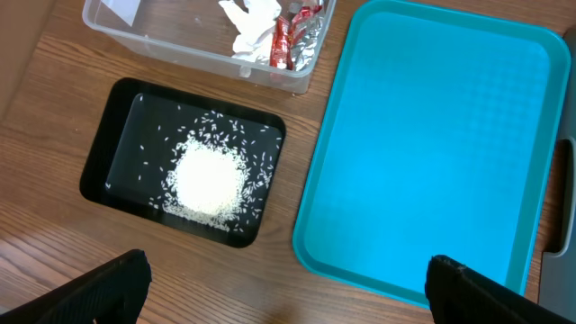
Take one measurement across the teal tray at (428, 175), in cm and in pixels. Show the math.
Physical size: about 30.4 cm
Edges: (320, 134), (545, 180)
Size in the image = sqrt((545 - 320)^2 + (180 - 134)^2) = 230 px
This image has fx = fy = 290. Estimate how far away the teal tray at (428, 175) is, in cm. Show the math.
Depth = focal length * physical size / size in the image = 290 * 30.4 / 230 = 38.3 cm
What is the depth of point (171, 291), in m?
0.423
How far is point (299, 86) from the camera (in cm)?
39.7
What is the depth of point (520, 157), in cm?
40.1
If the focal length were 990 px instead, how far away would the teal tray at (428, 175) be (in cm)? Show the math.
Depth = focal length * physical size / size in the image = 990 * 30.4 / 230 = 130.9 cm
